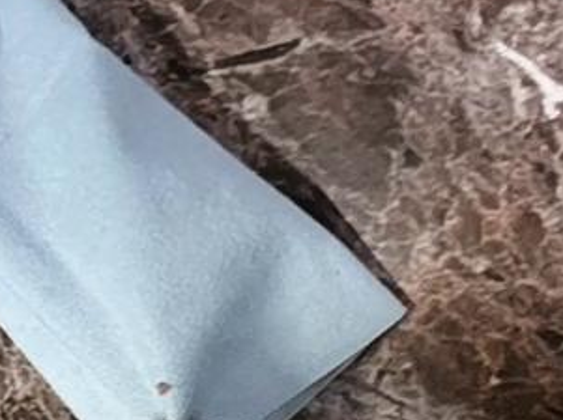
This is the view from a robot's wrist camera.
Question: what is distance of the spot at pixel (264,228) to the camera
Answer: 103 millimetres

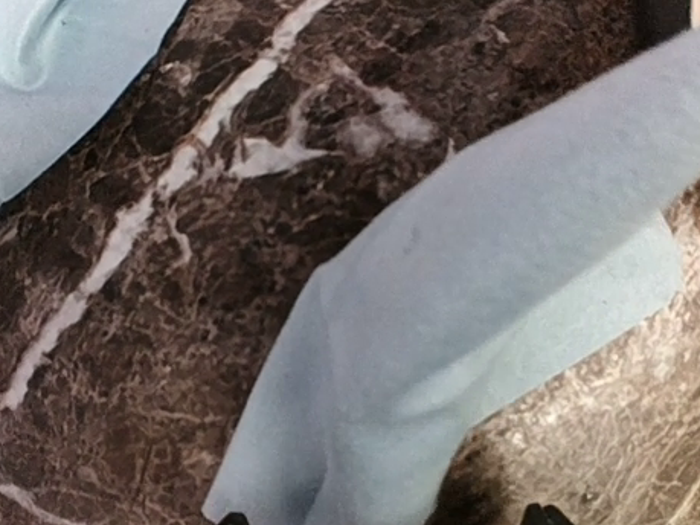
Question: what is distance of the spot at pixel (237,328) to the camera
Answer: 109 millimetres

